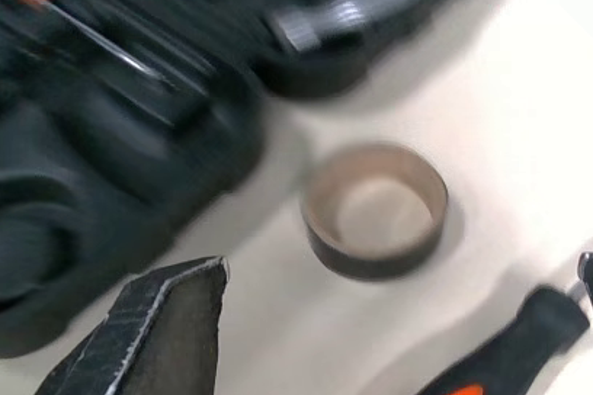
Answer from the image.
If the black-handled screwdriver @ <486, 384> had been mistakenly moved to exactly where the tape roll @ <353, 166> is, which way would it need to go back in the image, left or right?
Right.
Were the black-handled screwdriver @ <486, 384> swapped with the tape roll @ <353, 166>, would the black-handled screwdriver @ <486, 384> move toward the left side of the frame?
Yes.
